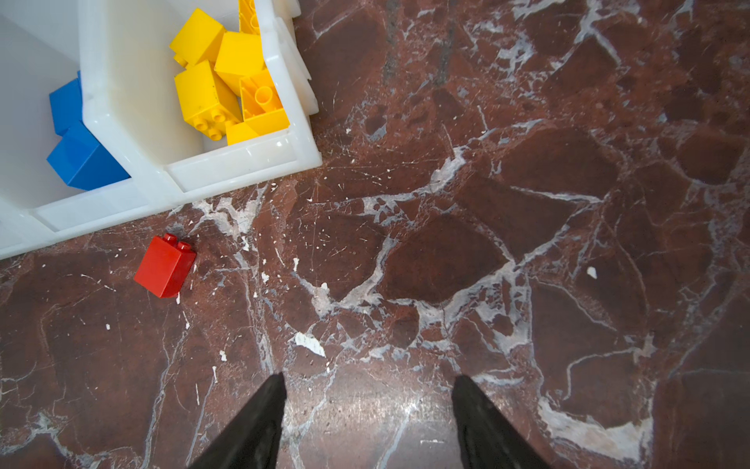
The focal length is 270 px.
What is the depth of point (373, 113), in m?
0.215
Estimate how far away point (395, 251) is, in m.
0.200
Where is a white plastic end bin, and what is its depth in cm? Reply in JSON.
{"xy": [110, 38], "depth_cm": 16.9}
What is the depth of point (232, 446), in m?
0.063
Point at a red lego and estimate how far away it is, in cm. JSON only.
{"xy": [170, 256], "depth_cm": 21.4}
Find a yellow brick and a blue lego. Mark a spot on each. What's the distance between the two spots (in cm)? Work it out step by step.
Yellow brick: at (196, 44), depth ≈ 20.9 cm
Blue lego: at (82, 162), depth ≈ 19.8 cm
Offset across the image ≈ 11.9 cm
Depth offset = 20.9 − 19.8 = 1.1 cm
Total distance = √(offset across the image² + depth offset²) = √(11.9² + 1.1²) = 12.0 cm
